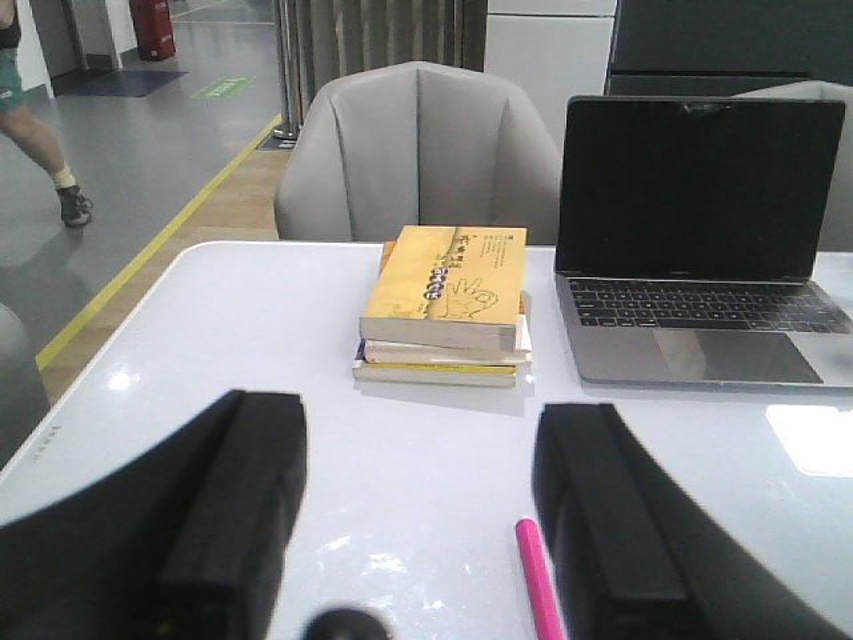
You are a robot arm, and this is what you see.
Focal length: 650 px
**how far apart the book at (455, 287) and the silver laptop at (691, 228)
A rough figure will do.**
~0.31 meters

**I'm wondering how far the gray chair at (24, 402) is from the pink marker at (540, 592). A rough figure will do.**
approx 0.60 meters

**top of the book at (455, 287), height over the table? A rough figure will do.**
It reaches 0.07 meters.

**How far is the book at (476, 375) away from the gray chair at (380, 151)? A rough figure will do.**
Best guess: 0.60 meters.

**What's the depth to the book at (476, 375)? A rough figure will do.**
That's 0.61 meters.

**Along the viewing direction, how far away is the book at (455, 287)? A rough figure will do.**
Roughly 0.64 meters.

